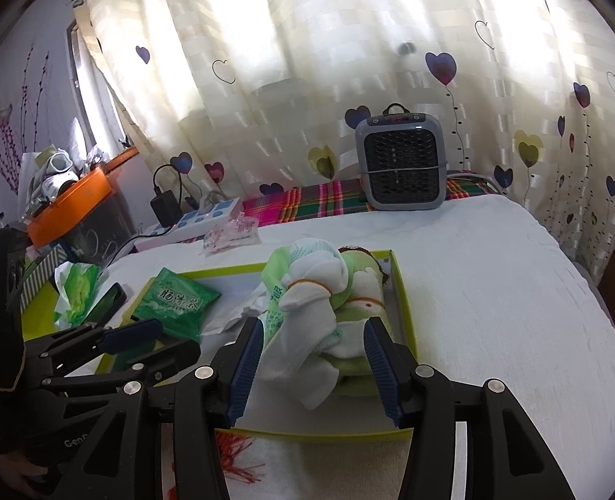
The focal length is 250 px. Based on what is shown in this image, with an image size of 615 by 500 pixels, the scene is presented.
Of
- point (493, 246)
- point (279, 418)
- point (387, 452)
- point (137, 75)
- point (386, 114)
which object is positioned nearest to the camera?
point (387, 452)

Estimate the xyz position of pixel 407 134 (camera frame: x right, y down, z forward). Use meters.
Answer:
(0.120, -0.142, 0.268)

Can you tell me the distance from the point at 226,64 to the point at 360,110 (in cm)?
23.9

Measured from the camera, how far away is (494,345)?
0.142m

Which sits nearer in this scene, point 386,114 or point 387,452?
point 387,452

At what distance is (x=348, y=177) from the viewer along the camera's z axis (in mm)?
461

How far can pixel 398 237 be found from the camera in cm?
27.7

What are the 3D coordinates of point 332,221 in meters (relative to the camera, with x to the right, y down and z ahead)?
(0.035, -0.040, 0.350)

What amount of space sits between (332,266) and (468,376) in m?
0.124

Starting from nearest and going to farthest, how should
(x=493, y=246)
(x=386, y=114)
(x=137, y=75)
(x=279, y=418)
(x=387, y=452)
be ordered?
(x=387, y=452)
(x=279, y=418)
(x=493, y=246)
(x=386, y=114)
(x=137, y=75)

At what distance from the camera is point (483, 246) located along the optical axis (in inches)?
8.89

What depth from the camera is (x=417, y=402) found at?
0.207 ft

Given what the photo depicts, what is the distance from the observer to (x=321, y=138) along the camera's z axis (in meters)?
0.418

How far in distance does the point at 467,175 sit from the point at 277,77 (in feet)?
1.272

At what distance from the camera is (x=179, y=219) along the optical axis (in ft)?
1.536

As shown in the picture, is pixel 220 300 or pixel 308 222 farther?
pixel 308 222

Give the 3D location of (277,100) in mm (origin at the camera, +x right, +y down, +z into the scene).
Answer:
(-54, -262, 384)

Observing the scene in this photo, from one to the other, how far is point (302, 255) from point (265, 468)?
145mm

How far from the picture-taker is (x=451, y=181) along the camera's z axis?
38.6 centimetres

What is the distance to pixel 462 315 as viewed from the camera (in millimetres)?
173

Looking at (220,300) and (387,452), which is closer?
(387,452)

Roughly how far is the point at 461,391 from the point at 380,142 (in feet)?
0.959

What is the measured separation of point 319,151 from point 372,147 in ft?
0.518
